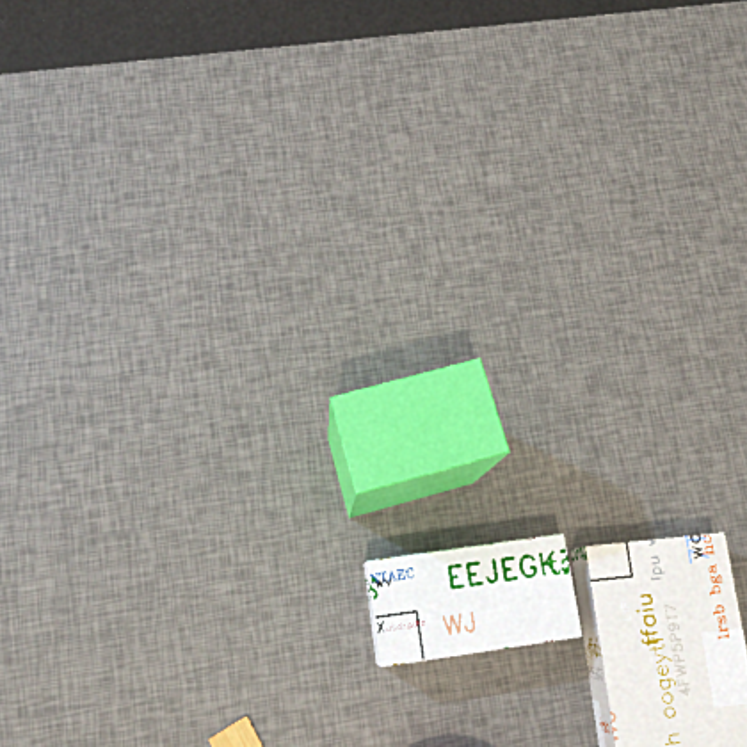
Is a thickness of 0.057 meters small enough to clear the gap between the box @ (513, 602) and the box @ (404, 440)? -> no
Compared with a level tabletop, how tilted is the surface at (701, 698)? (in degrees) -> 0°
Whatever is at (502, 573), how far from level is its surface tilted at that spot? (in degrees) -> 0°
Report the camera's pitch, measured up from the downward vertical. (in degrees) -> 14°
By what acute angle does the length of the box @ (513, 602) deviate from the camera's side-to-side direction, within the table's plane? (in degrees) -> 8°
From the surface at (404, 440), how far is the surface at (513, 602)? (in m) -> 0.130 meters
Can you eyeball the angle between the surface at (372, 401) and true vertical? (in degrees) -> 90°
